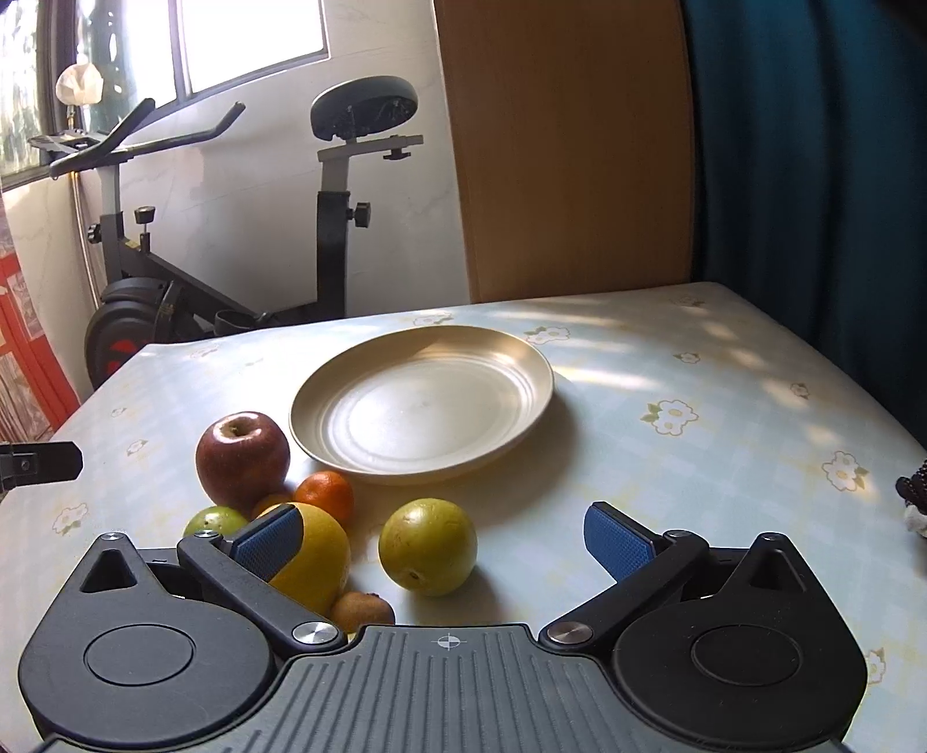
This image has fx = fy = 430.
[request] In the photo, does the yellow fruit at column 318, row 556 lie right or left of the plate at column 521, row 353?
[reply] left
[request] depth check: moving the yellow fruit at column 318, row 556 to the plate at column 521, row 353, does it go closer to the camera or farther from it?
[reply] farther
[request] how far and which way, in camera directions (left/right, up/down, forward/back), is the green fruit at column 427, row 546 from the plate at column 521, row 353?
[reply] left by 6.3 centimeters, down by 9.8 centimeters, back by 15.1 centimeters
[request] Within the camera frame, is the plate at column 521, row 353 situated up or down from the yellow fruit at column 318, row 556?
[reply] up
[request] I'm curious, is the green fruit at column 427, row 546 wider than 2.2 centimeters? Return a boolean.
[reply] true
